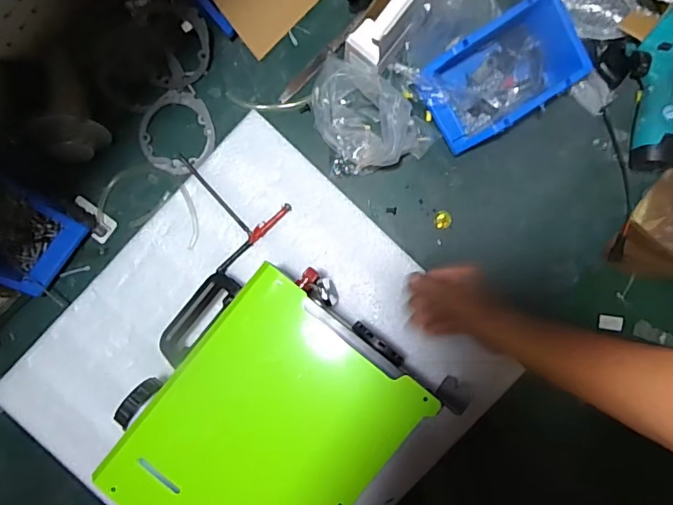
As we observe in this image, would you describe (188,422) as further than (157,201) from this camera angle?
No

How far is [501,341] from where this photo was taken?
1.637ft

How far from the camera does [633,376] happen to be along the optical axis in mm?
399

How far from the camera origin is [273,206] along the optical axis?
2.196ft

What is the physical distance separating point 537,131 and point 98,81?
0.58 meters

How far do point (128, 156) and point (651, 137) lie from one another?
0.69 m

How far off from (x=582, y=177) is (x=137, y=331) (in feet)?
2.09

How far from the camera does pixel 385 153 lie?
0.60 meters

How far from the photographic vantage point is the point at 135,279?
0.66 meters

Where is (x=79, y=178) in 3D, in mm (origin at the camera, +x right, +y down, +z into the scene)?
(-338, -95, 663)

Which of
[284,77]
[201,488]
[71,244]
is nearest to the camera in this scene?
[201,488]

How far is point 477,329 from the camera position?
518 millimetres

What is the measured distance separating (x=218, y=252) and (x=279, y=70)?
0.26 metres

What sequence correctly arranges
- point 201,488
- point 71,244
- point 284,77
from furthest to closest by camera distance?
point 284,77 → point 71,244 → point 201,488

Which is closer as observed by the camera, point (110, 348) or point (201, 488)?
point (201, 488)

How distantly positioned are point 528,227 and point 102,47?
1.983ft

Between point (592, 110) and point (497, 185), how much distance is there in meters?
0.16

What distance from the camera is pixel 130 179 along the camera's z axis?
26.77 inches

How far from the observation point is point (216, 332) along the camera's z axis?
0.52m

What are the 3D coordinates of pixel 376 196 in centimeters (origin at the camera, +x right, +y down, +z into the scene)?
(5.5, -7.3, 67.6)

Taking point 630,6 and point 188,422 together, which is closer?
point 188,422

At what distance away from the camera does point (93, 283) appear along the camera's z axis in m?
0.66

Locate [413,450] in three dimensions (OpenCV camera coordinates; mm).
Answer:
(105, 269, 644)
